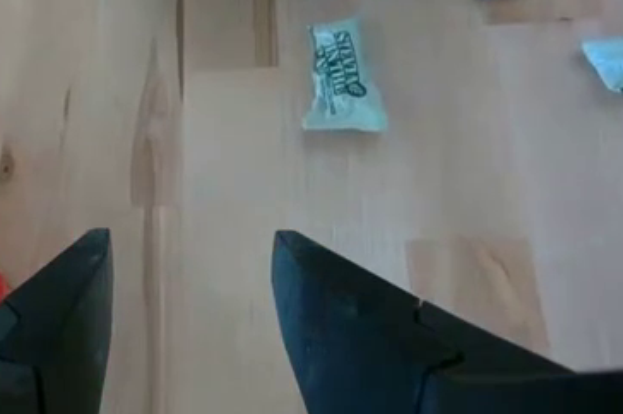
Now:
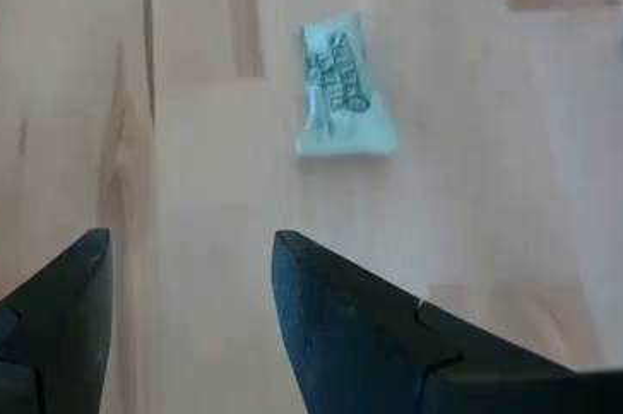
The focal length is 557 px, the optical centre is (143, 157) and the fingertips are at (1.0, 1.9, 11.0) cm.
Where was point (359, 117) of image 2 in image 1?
[357, 101]
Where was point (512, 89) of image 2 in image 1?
[483, 86]
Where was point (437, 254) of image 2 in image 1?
[413, 213]
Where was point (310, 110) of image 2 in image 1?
[315, 93]
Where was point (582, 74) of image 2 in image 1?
[541, 77]
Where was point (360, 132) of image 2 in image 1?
[356, 113]
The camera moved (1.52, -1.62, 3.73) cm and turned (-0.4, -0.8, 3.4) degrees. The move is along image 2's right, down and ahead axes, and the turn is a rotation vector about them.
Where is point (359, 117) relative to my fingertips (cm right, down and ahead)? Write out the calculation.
In image 1: (357, 101)
Lens distortion: small
Without the rotation = (357, 101) rotated by (0.4, 0.8, -3.4) degrees = (362, 84)
Parallax in y = 84 - 117 = -33 px
Pixels from centre = 84 - 157 = -73 px
Depth = (focal length · move down - pixels from centre · move ahead) / parallax = (557 · (-1.62) - (-73) · 3.73) / (-33) = (-902.34 - (-272.29)) / (-33) = -630.05 / (-33) = 19.1 cm
Right of the camera = (x - centre x) · depth / focal length = (359 - 143) · 19.1 / 557 = 7.4 cm
Down from the camera = (y - centre y) · depth / focal length = (117 - 157) · 19.1 / 557 = -1.4 cm
From the fingertips = (right, down, depth) - fingertips = (7.4, -1.4, 19.1) - (1.0, 1.9, 11.0) = (6.4, -3.3, 8.1) cm
Between the fingers? no
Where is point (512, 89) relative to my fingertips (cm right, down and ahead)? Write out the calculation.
In image 1: (483, 86)
Lens distortion: small
Without the rotation = (483, 86) rotated by (0.4, 0.8, -3.4) degrees = (489, 61)
Parallax in y = 61 - 89 = -28 px
Pixels from centre = 61 - 157 = -96 px
Depth = (focal length · move down - pixels from centre · move ahead) / parallax = (557 · (-1.62) - (-96) · 3.73) / (-28) = (-902.34 - (-358.08)) / (-28) = -544.26 / (-28) = 19.4 cm
Right of the camera ≈ 13.0 cm
Down from the camera ≈ -2.4 cm
From the fingertips = (right, down, depth) - fingertips = (13.0, -2.4, 19.4) - (1.0, 1.9, 11.0) = (12.0, -4.3, 8.4) cm
Between the fingers? no
